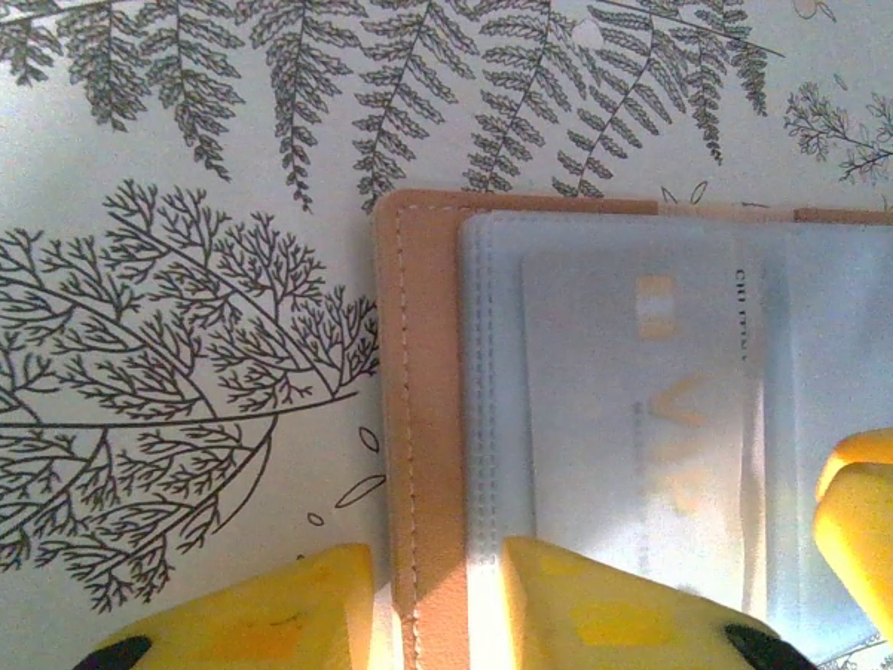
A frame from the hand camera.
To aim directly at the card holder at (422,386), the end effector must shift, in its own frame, up.
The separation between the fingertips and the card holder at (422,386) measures 3.0 centimeters.
